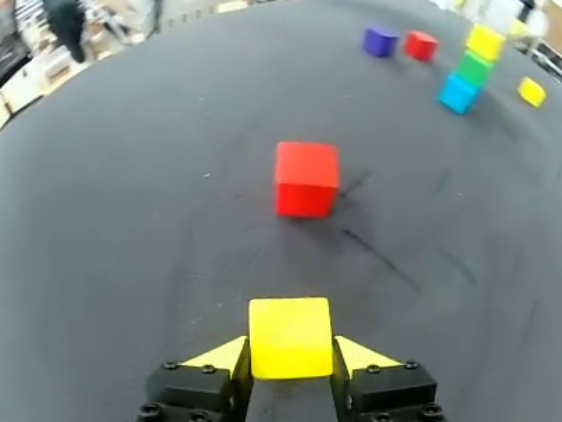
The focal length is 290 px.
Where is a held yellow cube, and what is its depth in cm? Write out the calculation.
Location: (290, 338)
Edges: (249, 340), (332, 337)
Span in pixels = sqrt((332 - 249)^2 + (340 - 337)^2) = 83 px
Physical span: about 3.0 cm
Distance from the camera = focal length * physical span / span in pixels = 290 * 3.0 / 83 = 10.5 cm
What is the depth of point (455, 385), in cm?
12.9
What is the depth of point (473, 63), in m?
0.215
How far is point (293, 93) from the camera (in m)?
0.232
